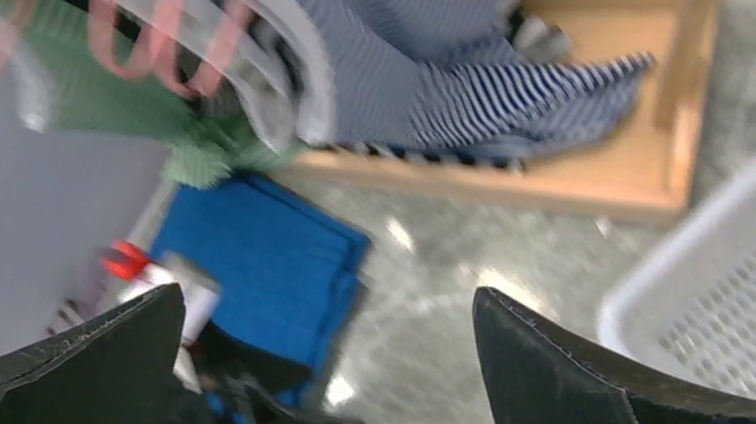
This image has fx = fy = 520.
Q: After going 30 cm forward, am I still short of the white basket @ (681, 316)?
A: No
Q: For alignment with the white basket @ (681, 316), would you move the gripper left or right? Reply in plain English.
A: Measured against the claw, the white basket @ (681, 316) lies right.
